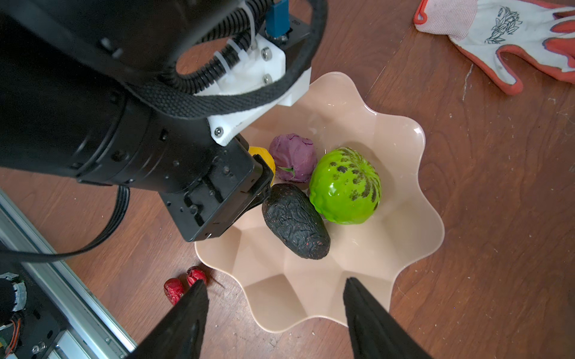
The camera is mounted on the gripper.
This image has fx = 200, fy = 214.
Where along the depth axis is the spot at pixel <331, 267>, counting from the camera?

The camera is 9 inches from the spot at pixel <331, 267>.

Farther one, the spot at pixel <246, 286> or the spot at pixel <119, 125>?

The spot at pixel <246, 286> is the more distant one.

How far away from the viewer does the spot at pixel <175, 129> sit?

The depth is 4 inches.

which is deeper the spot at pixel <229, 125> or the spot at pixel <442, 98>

The spot at pixel <442, 98>, it's more distant.

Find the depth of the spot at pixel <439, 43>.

11 inches, roughly.

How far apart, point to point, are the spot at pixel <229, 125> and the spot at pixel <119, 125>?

About 2 inches, straight-line.

